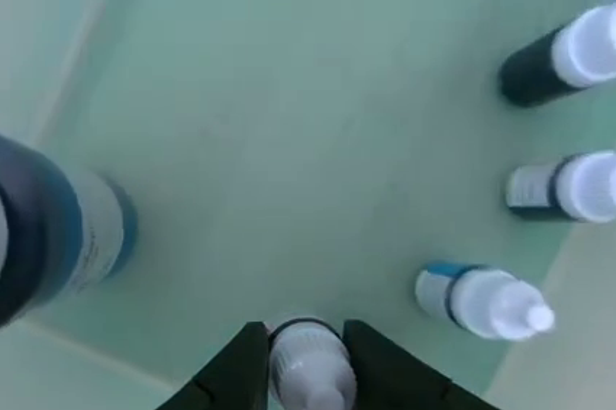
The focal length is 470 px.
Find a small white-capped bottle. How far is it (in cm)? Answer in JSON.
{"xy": [600, 186], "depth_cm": 11.1}
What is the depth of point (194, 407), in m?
0.064
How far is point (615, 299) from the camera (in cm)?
16.8
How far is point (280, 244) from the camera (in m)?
0.156
